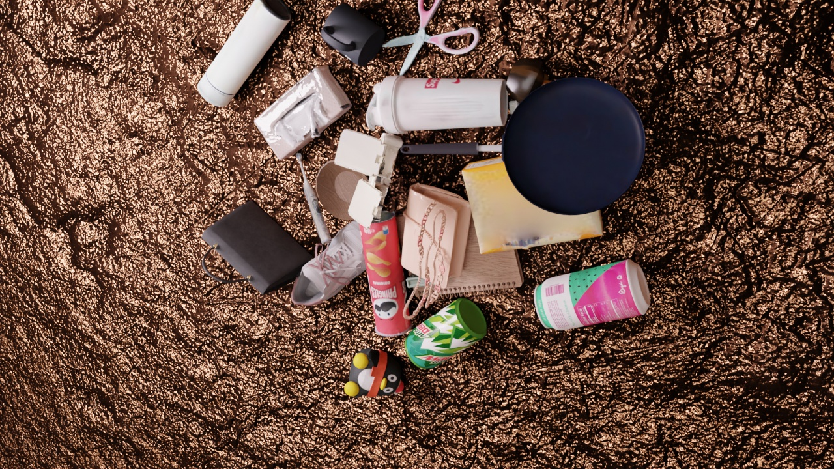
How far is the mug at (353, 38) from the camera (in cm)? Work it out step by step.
Opposite edges: (327, 17), (378, 52)
Actual size across the view ≈ 10.1 cm
Size in pixels = √((378 - 327)² + (52 - 17)²) = 62 px
Focal length ≈ 600 px
Distance from the camera = focal length · actual size / size in pixels = 600 · 10.1 / 62 = 97.7 cm
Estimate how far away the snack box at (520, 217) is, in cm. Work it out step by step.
Opposite edges: (470, 210), (599, 211)
Actual size across the view ≈ 20.3 cm
Size in pixels = √((599 - 470)² + (211 - 210)²) = 129 px
Distance from the camera = focal length · actual size / size in pixels = 600 · 20.3 / 129 = 94.4 cm
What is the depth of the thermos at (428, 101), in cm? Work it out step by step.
Opposite edges: (368, 104), (508, 104)
Actual size across the view ≈ 22.5 cm
Size in pixels = 508 - 368 = 140 px
Distance from the camera = focal length · actual size / size in pixels = 600 · 22.5 / 140 = 96.4 cm
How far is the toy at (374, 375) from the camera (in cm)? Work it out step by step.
Opposite edges: (344, 385), (404, 385)
Actual size across the view ≈ 11.9 cm
Size in pixels = 404 - 344 = 60 px
Distance from the camera = focal length · actual size / size in pixels = 600 · 11.9 / 60 = 119.0 cm
